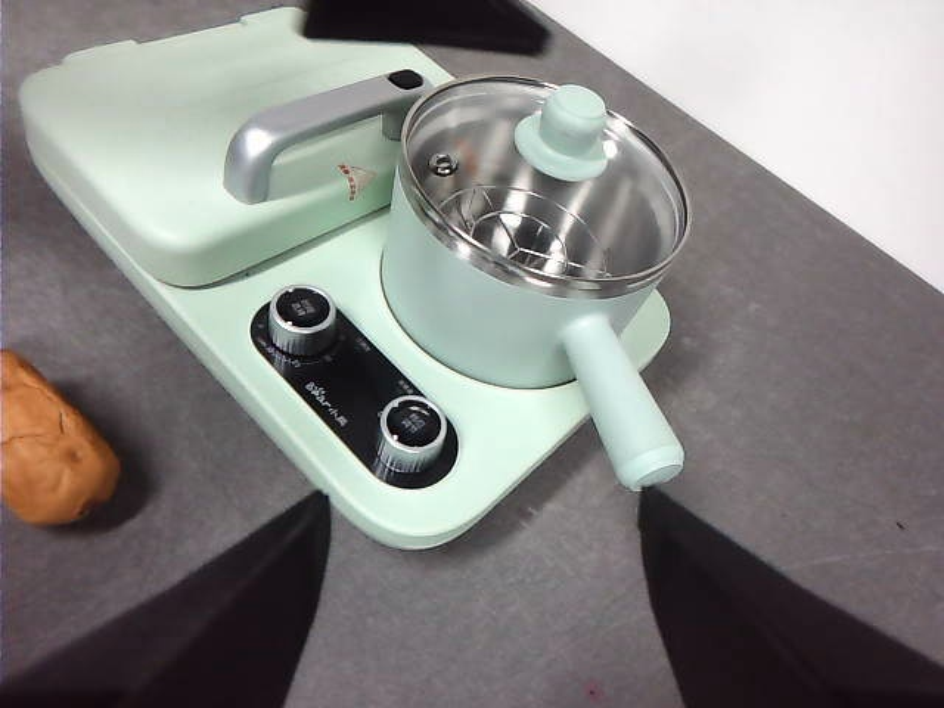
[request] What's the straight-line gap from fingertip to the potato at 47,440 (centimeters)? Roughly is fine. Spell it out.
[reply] twenty-seven centimetres
